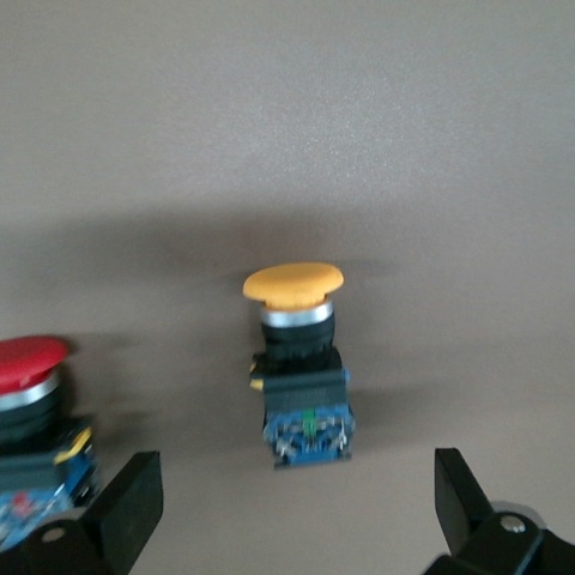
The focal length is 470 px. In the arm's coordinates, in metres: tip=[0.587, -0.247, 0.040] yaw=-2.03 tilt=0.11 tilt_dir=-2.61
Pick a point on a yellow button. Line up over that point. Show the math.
Yellow button: pixel (297, 358)
Going straight down, the gripper lands at: (295, 425)
Gap right in the picture ≈ 0.001 m
Gap up in the picture ≈ 0.027 m
Picture right, in the arm's axes = (cos(yaw), sin(yaw)) = (cos(-2.03), sin(-2.03)) = (-0.443, -0.896)
Picture up, in the arm's axes = (-sin(yaw), cos(yaw)) = (0.896, -0.443)
Move = gap right · picture right + gap up · picture up = 0.001 · (-0.443, -0.896) + 0.027 · (0.896, -0.443) = (0.024, -0.013) m
Goal = tip + move = (0.587, -0.247) + (0.024, -0.013) = (0.611, -0.260) m
Length of the move = √(0.024² + (-0.013)²) = 0.027 m
Lined up before the move (within 0.02 m)? 0.027 ≥ 0.02, so no
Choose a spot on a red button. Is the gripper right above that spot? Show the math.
Red button: pixel (17, 424)
Going straight down, the gripper lands at: (295, 425)
Gap right in the picture ≈ -0.107 m
Gap up in the picture ≈ 0.007 m
Picture right, in the arm's axes = (cos(yaw), sin(yaw)) = (cos(-2.03), sin(-2.03)) = (-0.443, -0.896)
Picture up, in the arm's axes = (-sin(yaw), cos(yaw)) = (0.896, -0.443)
Move = gap right · picture right + gap up · picture up = -0.107 · (-0.443, -0.896) + 0.007 · (0.896, -0.443) = (0.054, 0.093) m
Goal = tip + move = (0.587, -0.247) + (0.054, 0.093) = (0.641, -0.154) m
Length of the move = √(0.054² + 0.093²) = 0.108 m
Lined up (within 0.02 m)? 0.108 ≥ 0.02, so no
